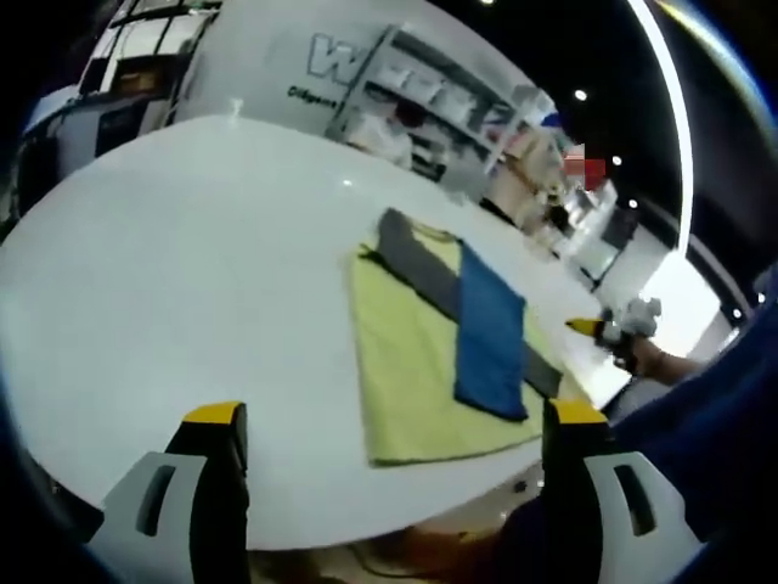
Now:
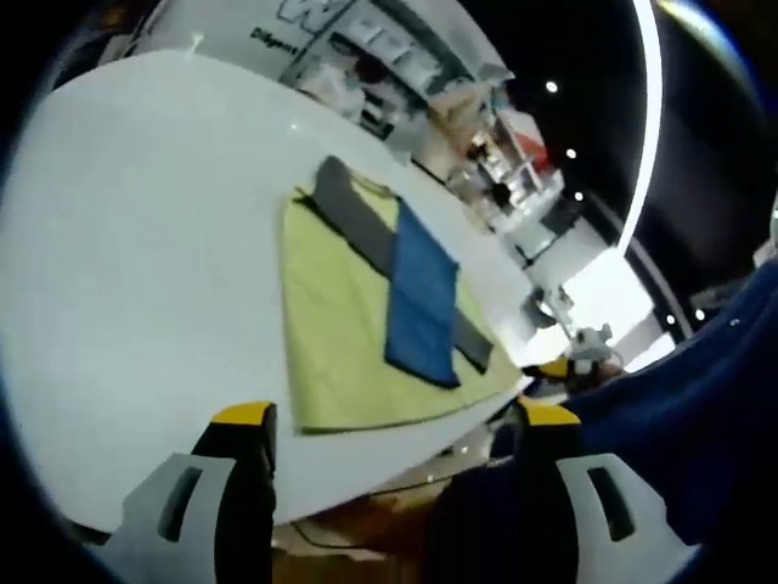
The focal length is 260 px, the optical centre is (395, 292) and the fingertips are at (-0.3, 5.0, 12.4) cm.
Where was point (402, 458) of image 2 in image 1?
[468, 486]
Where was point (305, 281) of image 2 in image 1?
[377, 332]
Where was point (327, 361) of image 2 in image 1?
[398, 401]
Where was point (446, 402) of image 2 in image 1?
[515, 433]
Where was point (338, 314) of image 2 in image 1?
[409, 359]
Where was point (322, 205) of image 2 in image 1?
[387, 257]
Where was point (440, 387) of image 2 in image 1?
[509, 420]
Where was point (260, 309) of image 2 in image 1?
[335, 358]
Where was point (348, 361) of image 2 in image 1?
[418, 400]
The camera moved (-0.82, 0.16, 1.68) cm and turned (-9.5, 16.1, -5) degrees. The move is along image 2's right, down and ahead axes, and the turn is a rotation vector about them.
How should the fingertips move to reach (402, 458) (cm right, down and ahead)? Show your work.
Same point in image 1: (468, 486)
Lens distortion: too large to triangulate
Depth by eye ≈ 15.3 cm
Right of the camera ≈ 0.5 cm
Down from the camera ≈ 11.4 cm
Offset = (right, down, depth) - fingertips = (0.5, 11.4, 15.3) - (-0.3, 5.0, 12.4) = (0.8, 6.4, 2.9) cm
Between the fingers? no
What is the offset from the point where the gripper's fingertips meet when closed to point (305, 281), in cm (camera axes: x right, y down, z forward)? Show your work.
Same point in image 1: (377, 332)
Lens distortion: small
With the camera's turn undone = (377, 332) rotated by (9.5, -16.1, 5) degrees = (299, 284)
Disparity in x = 299 - 305 = -6 px, too small to triangulate
Depth by eye ≈ 19.7 cm
Right of the camera ≈ -7.1 cm
Down from the camera ≈ -0.9 cm
Offset = (right, down, depth) - fingertips = (-7.1, -0.9, 19.7) - (-0.3, 5.0, 12.4) = (-6.8, -5.9, 7.3) cm
Between the fingers? no
